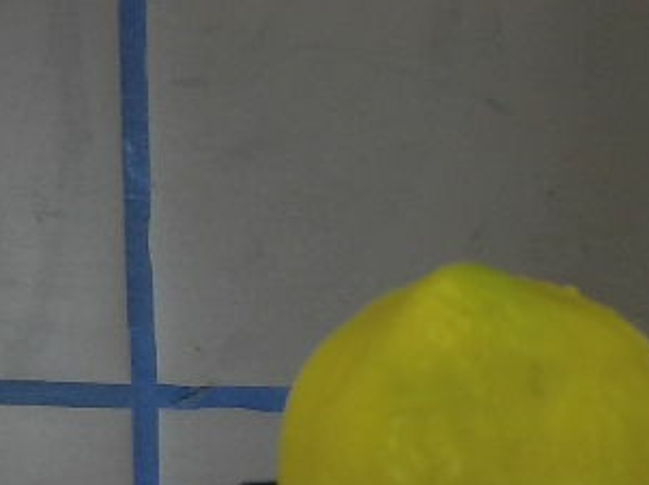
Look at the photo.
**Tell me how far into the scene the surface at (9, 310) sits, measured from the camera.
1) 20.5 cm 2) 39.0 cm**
2) 39.0 cm

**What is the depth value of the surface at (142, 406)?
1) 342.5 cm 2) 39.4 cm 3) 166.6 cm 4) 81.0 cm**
2) 39.4 cm

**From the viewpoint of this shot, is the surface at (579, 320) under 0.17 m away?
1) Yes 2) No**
1) Yes

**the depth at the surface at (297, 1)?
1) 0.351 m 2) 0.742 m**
1) 0.351 m

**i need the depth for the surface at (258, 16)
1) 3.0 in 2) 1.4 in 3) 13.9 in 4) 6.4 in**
3) 13.9 in

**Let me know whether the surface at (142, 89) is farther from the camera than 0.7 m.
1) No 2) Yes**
1) No

